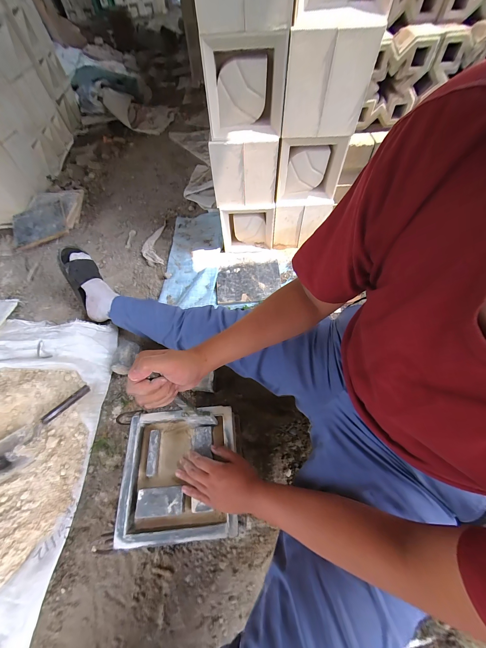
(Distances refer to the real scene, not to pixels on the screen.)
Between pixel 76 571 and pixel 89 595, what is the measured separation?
0.055 m

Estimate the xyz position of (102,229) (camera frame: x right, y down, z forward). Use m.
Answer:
(-0.655, -0.444, 1.108)

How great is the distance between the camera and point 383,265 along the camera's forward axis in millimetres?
240

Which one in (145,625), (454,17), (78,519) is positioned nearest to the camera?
(145,625)

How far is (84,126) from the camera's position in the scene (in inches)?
64.36

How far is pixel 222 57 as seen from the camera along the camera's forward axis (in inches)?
24.18

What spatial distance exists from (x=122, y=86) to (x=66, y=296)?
6.068 ft

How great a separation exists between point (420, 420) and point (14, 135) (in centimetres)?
194.0

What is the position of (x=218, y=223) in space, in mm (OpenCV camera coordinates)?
(-118, -477, 1124)

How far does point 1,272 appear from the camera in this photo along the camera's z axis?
104.1 centimetres

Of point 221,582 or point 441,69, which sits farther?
point 441,69

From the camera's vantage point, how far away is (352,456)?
39.3 centimetres

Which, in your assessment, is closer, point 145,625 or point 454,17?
point 145,625

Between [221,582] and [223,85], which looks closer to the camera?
[221,582]

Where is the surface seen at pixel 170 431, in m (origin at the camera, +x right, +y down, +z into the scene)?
(-0.180, 0.268, 0.590)

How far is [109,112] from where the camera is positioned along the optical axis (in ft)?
5.626

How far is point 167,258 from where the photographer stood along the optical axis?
1048 mm

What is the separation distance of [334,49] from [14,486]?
4.352ft

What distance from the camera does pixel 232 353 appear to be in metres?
0.401

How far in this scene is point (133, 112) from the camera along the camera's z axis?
5.333ft

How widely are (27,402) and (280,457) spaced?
2.459 feet

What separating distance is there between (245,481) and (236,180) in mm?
836

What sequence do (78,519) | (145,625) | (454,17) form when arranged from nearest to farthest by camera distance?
(145,625)
(78,519)
(454,17)
